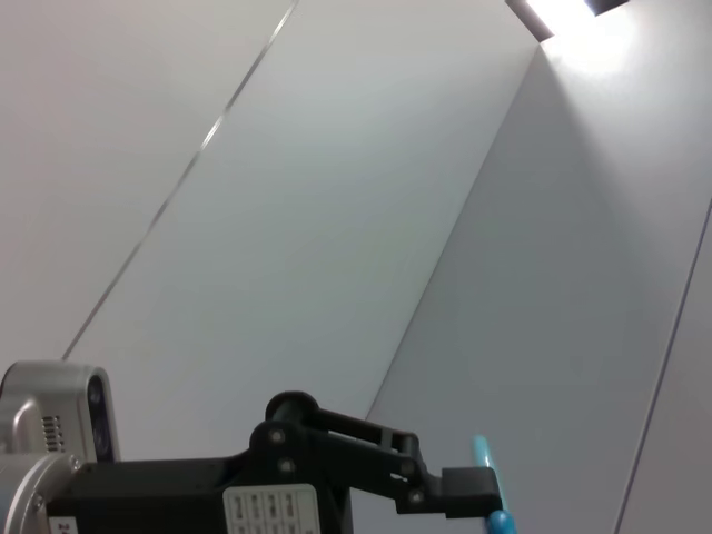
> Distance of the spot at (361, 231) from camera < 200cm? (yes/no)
Yes
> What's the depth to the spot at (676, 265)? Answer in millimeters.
I'd say 647mm.
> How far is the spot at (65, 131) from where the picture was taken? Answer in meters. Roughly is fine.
The spot at (65, 131) sits about 0.70m away.
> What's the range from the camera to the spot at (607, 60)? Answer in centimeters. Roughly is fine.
Roughly 94cm.
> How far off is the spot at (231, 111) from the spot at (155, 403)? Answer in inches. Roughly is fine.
Estimated: 14in.
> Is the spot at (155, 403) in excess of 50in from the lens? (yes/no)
No
